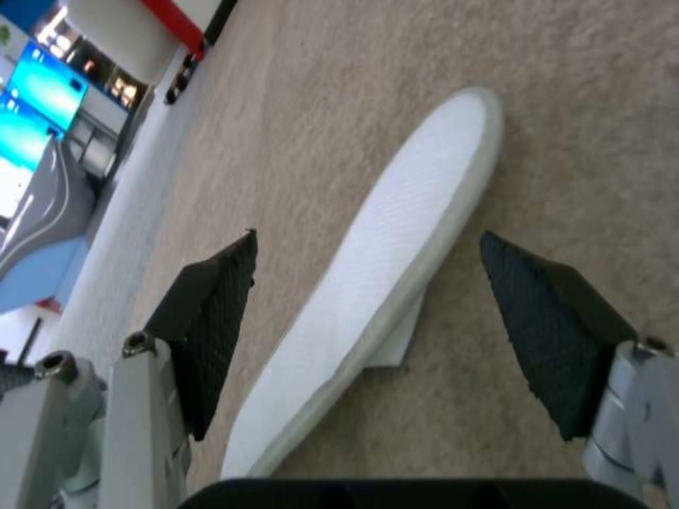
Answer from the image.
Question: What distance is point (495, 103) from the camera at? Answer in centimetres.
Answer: approximately 18.3 cm

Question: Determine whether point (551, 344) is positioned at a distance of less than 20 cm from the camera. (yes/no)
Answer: yes

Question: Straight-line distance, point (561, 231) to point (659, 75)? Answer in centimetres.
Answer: approximately 6.0 cm

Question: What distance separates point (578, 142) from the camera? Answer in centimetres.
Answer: approximately 16.1 cm

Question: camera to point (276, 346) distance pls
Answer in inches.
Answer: approximately 11.4 in

